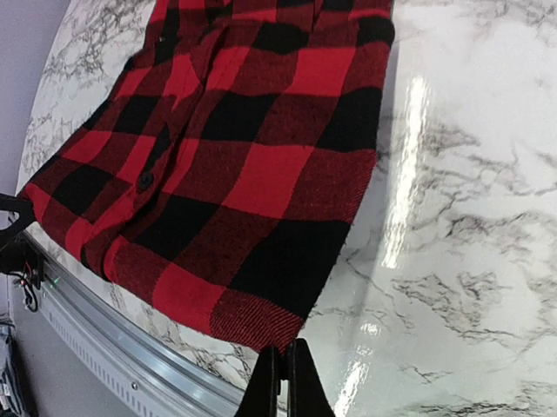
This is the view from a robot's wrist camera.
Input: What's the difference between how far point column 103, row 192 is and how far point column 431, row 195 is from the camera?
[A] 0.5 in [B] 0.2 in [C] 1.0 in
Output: [C] 1.0 in
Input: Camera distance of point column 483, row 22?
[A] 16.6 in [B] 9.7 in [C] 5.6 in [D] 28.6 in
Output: [C] 5.6 in
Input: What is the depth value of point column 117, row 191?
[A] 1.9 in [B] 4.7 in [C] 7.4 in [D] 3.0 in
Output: [C] 7.4 in
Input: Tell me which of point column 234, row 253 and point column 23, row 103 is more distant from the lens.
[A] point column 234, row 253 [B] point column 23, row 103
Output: [B] point column 23, row 103
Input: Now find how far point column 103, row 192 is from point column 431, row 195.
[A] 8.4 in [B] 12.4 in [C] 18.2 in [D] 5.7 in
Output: [A] 8.4 in
